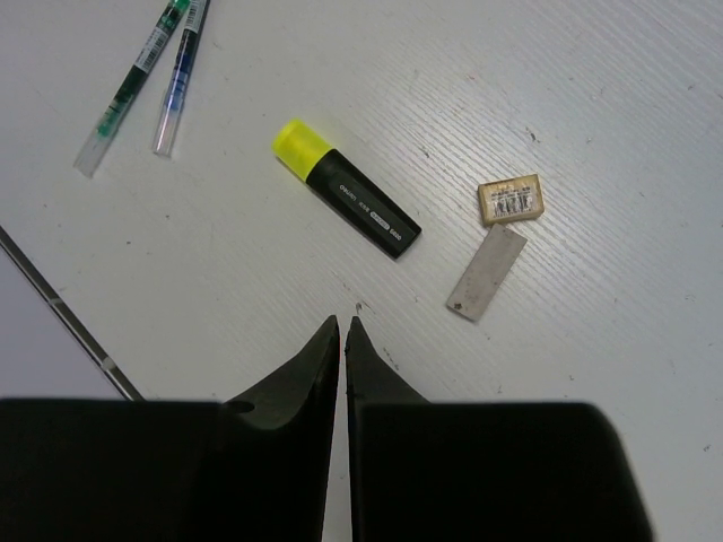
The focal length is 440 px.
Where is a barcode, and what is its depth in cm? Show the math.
Position in the image: (154, 45)
Endpoints: (141, 68), (163, 30)
Size in pixels = sqrt((163 - 141)**2 + (68 - 30)**2) = 44 px
Physical size ~ 3.0 cm
Depth = focal length * physical size / size in pixels = 440 * 3.0 / 44 = 30.0 cm
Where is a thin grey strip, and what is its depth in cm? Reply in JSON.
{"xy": [57, 304], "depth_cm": 31.7}
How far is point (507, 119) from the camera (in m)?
0.26
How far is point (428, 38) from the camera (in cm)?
26.8
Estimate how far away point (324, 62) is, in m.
0.28
